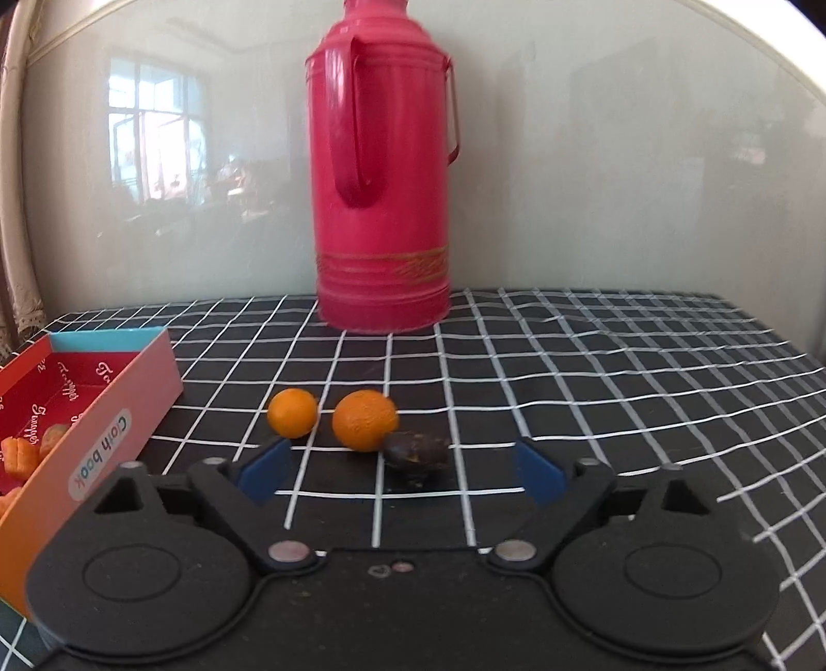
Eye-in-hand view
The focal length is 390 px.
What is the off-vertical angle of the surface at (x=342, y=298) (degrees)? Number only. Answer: 7
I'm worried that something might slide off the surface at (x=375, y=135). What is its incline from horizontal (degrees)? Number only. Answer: 89
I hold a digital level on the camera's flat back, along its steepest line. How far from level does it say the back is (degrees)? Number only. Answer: 64
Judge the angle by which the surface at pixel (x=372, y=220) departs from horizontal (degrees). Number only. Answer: 87
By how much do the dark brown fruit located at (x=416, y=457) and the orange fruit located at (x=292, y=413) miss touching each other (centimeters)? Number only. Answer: 5.6
